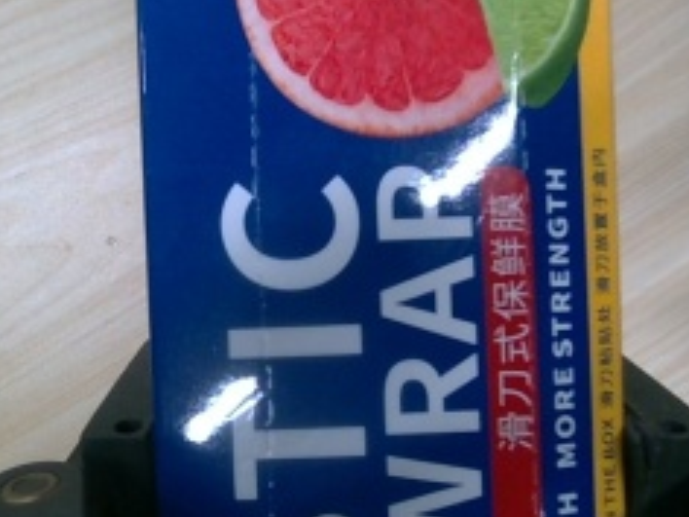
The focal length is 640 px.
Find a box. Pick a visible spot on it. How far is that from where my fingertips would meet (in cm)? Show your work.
Where the fingertips would meet: at (360, 372), depth: about 11.4 cm
Box: at (380, 147), depth: about 6.9 cm
Ahead = object depth - fingertip depth = 6.9 - 11.4 = -4.5 cm
Right of the fingertips: about -0.2 cm
Down from the fingertips: about -2.7 cm
Total distance = sqrt(ahead^2 + right^2 + down^2) = sqrt((-4.5)^2 + (-0.2)^2 + (-2.7)^2) = 5.3 cm
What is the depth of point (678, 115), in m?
0.271
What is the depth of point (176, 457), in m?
0.070
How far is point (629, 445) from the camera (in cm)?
7.4
